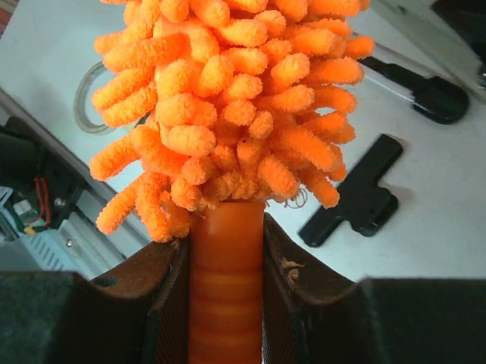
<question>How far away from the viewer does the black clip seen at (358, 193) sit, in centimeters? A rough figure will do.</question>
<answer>27</answer>
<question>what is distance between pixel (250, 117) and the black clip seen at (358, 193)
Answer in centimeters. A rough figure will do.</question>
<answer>19</answer>
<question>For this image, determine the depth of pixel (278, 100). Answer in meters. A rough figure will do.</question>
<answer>0.10</answer>
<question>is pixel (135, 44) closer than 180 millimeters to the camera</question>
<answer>yep</answer>
